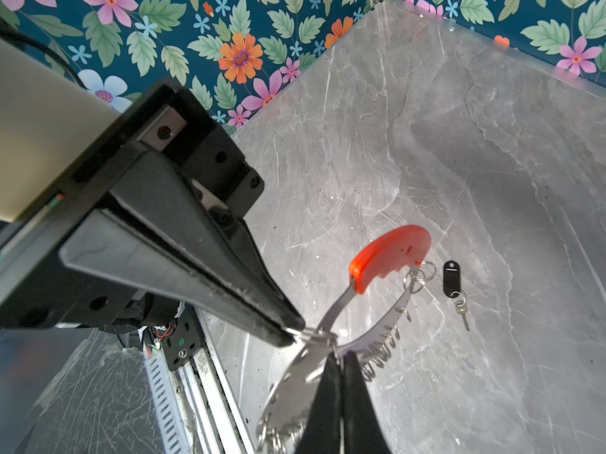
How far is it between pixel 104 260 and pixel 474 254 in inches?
15.25

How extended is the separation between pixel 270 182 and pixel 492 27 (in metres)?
0.514

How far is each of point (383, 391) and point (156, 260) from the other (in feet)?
1.120

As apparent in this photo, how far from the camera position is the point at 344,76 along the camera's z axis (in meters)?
0.545

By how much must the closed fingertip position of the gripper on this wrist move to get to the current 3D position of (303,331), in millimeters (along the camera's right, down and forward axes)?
(-13, -9, 7)

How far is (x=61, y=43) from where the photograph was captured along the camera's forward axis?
466mm

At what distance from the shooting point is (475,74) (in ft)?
1.361

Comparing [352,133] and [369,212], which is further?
[352,133]

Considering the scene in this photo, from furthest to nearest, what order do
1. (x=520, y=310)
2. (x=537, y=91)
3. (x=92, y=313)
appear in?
(x=537, y=91) → (x=520, y=310) → (x=92, y=313)

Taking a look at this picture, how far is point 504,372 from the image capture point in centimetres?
27.9

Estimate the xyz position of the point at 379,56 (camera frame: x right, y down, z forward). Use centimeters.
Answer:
(16.7, -34.9, 52.3)

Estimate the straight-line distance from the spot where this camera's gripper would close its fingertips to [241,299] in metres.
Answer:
0.042

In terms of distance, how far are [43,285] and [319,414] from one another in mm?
101

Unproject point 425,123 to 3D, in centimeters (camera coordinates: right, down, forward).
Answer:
(22.1, -17.6, 42.7)

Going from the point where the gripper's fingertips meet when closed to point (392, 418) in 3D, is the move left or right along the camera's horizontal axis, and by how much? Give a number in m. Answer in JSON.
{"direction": "right", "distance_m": 0.102}

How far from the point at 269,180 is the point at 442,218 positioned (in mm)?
335

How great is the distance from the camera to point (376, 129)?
0.465 metres

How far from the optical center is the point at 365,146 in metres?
0.463

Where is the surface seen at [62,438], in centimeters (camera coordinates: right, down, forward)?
(-41.0, 34.2, 52.4)

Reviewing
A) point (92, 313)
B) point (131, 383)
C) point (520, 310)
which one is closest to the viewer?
point (92, 313)

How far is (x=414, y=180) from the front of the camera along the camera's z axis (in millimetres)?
402

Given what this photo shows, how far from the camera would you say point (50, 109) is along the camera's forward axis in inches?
3.74

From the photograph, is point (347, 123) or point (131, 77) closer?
point (347, 123)

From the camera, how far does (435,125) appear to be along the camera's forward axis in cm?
41.7

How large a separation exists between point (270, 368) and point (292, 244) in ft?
0.608

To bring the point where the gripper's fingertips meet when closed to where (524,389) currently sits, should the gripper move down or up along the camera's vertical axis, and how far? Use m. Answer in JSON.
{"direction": "down", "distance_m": 0.131}

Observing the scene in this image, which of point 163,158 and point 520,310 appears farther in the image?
point 520,310
